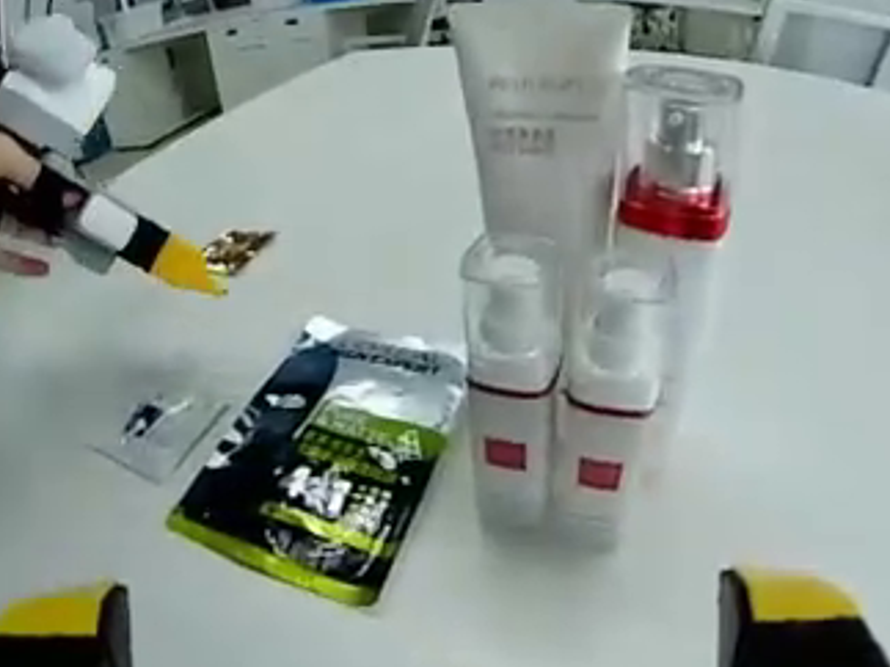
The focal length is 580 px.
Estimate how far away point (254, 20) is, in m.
2.516
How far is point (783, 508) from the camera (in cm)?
21.0
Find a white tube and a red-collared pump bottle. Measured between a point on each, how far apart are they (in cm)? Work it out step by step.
White tube: at (541, 64), depth ≈ 17.2 cm
Red-collared pump bottle: at (511, 276), depth ≈ 16.1 cm
Gap in the image plane ≈ 7.3 cm
Depth gap = 17.2 − 16.1 = 1.1 cm
Total distance = √(gap in the image plane² + depth gap²) = √(7.3² + 1.1²) = 7.4 cm
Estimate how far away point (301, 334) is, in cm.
35.2
